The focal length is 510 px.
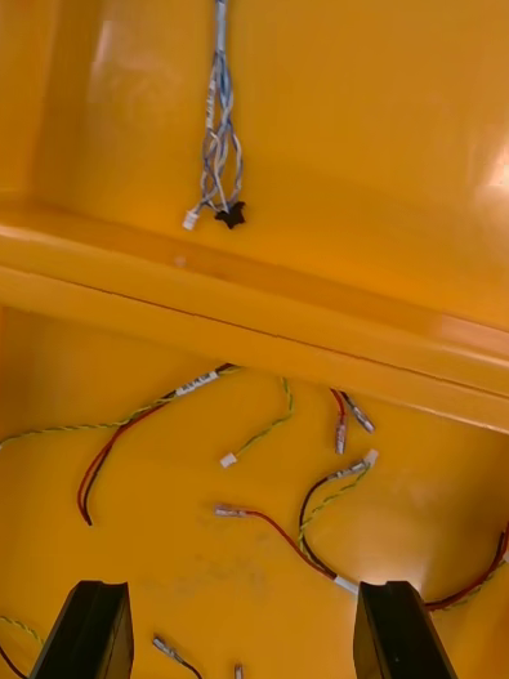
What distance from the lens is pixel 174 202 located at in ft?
0.804

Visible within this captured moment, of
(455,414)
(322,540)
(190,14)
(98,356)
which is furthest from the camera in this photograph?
(322,540)

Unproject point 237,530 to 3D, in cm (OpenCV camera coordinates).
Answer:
(-1.0, 11.0, 28.9)

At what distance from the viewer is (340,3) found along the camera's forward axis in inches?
8.84

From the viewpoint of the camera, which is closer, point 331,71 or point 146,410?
point 331,71

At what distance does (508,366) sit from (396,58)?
0.145 meters

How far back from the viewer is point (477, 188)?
0.245 meters

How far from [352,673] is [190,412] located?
0.201 metres

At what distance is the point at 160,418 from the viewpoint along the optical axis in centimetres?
27.2

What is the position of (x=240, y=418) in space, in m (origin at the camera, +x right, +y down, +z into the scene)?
(-0.008, 0.042, 0.272)

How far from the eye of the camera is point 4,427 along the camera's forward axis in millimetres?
272

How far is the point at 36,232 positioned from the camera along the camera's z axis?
0.187 metres

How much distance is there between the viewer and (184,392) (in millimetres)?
261

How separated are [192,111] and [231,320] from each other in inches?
4.25

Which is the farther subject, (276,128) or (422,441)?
(422,441)

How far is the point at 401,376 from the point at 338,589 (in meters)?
0.167

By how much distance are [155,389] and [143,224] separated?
0.278ft

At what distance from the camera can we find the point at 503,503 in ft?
0.942

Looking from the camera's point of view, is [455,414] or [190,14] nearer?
[455,414]

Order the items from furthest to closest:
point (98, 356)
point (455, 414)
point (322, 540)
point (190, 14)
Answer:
point (322, 540), point (98, 356), point (190, 14), point (455, 414)

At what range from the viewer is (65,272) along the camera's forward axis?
0.620 feet

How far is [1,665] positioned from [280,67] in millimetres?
379

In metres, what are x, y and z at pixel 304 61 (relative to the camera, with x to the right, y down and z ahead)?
(0.022, -0.125, 0.230)
